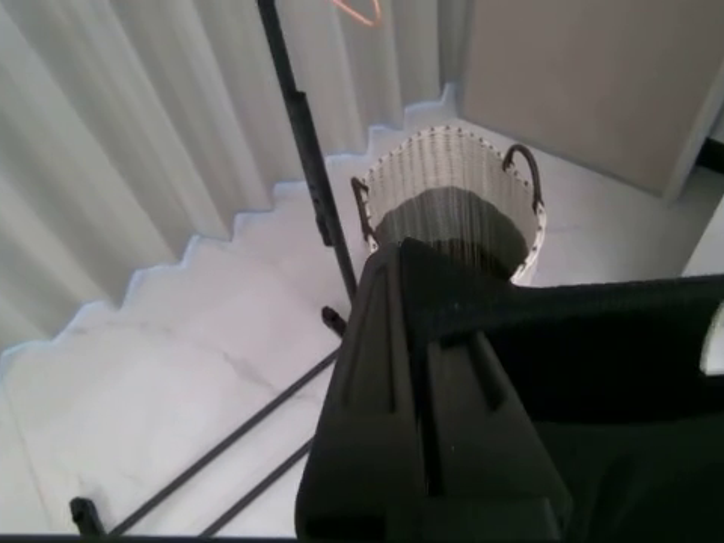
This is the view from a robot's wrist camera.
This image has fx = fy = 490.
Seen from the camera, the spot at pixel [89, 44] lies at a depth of one hundred twelve centimetres.
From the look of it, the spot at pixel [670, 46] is one hundred twenty-two centimetres from the camera.
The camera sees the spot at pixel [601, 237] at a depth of one hundred thirty-eight centimetres.
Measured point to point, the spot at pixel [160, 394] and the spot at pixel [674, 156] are one hundred fifty-four centimetres apart.
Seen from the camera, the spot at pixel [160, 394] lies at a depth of one hundred twenty-six centimetres.
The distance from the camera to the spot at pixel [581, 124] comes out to one hundred fifty-one centimetres.
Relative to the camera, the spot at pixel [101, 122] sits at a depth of one hundred twenty-two centimetres.
